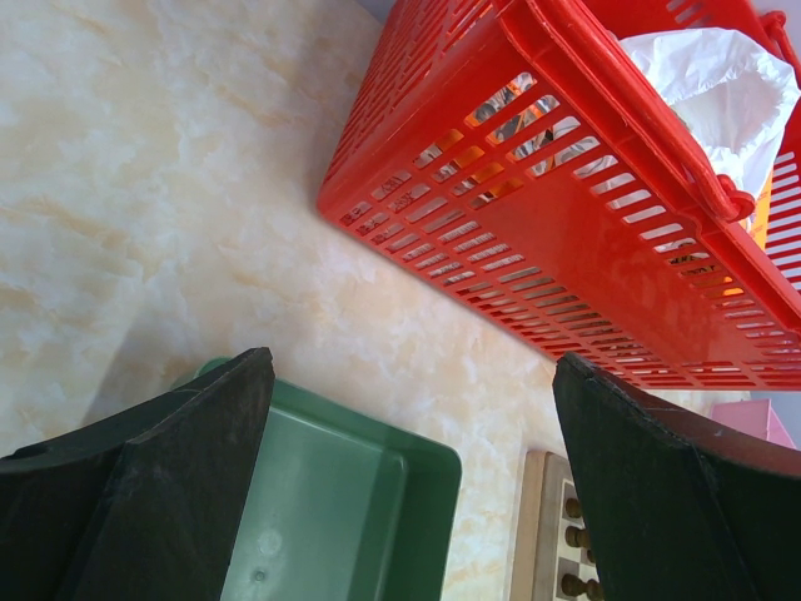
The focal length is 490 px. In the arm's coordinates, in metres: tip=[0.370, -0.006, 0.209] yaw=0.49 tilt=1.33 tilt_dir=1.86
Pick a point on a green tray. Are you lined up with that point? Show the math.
Green tray: pixel (426, 461)
Going straight down, the gripper lands at: (211, 429)
Gap right in the image ≈ 0.142 m
Gap up in the image ≈ -0.012 m
Image right, in the arm's axes = (cos(yaw), sin(yaw)) = (cos(0.49), sin(0.49)) = (0.882, 0.471)
Image up, in the arm's axes = (-sin(yaw), cos(yaw)) = (-0.471, 0.882)
Move = gap right × image right + gap up × image up = 0.142 × (0.882, 0.471) + (-0.012) × (-0.471, 0.882) = (0.131, 0.056) m
Target = tip + move = (0.370, -0.006) + (0.131, 0.056) = (0.501, 0.050) m
Length of the move = √(0.131² + 0.056²) = 0.142 m
Lined up (within 0.02 m)? 0.142 ≥ 0.02, so no
